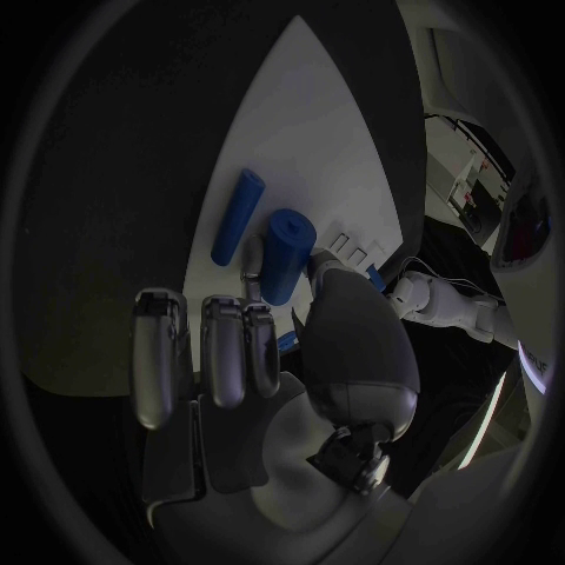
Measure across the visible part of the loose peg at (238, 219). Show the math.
Physical span ≈ 1.4 cm
Opposite edges: (224, 213), (247, 223)
Span in pixels = √((247 - 224)² + (223 - 213)²) = 25 px
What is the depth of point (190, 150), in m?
0.060
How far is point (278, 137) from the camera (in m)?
0.073
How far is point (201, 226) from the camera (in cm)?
8.9
